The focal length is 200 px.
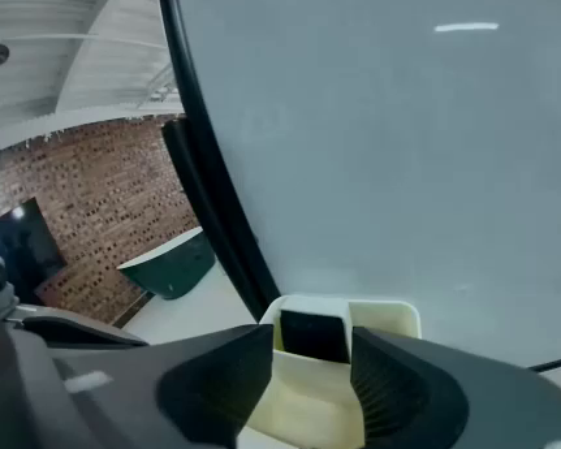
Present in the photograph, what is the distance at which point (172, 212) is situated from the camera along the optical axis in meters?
3.10

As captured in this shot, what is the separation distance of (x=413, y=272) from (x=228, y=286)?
2.19m

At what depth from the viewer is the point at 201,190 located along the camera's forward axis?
0.456 feet

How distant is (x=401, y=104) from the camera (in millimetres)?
69

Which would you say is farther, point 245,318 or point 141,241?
point 141,241

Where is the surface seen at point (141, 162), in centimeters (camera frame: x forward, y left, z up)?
(268.4, 213.1, 94.5)

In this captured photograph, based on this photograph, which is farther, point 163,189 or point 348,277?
point 163,189

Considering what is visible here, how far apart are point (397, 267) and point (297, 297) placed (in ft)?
0.27

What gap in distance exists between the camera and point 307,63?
0.08 m

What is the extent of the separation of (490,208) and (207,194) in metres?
0.17

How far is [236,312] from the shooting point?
1.67m

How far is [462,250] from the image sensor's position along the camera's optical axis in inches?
3.17

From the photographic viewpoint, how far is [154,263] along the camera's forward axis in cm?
204.2

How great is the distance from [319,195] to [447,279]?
0.09m

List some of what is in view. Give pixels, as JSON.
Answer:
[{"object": "cream whiteboard box", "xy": [339, 402]}, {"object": "black eraser", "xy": [314, 335]}]

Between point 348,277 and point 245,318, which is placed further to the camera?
point 245,318

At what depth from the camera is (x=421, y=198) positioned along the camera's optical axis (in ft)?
0.27

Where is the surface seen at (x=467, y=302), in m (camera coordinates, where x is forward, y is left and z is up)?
(0.090, -0.122, -0.052)
